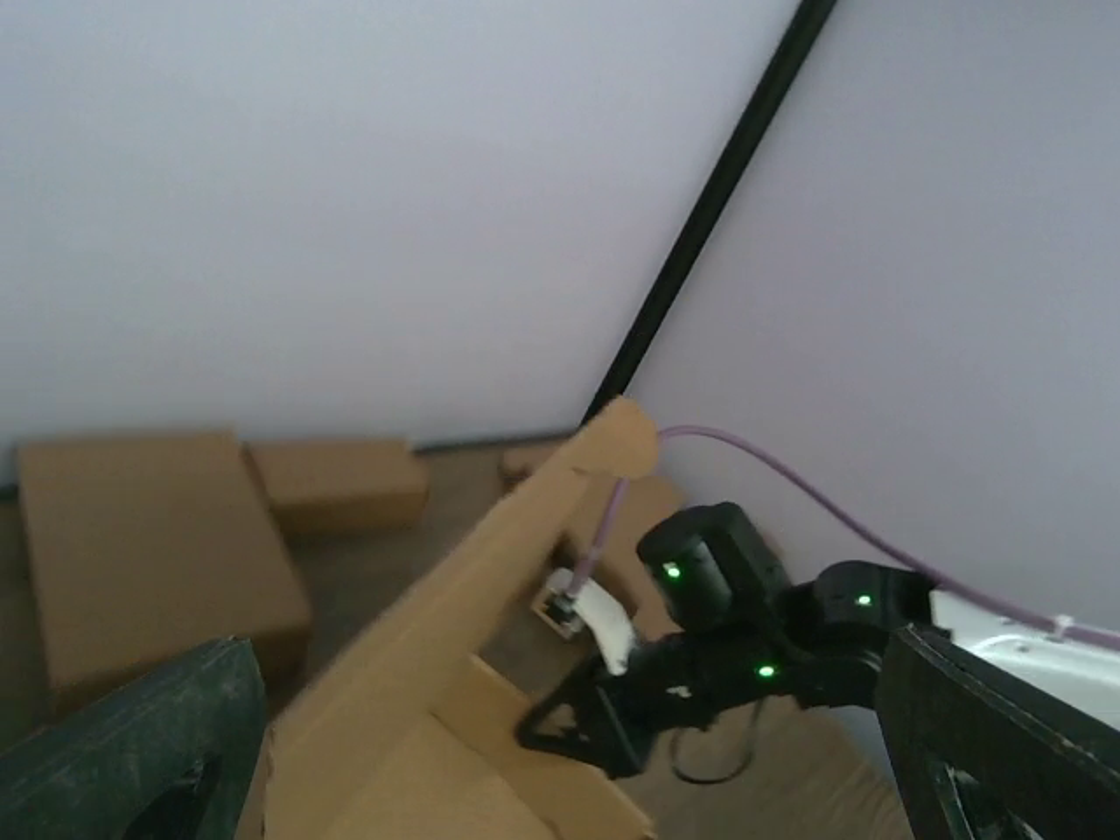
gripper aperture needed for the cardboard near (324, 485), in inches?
4.1 inches
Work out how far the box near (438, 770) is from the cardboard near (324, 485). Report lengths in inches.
13.3 inches
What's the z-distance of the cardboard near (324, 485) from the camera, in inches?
28.6 inches
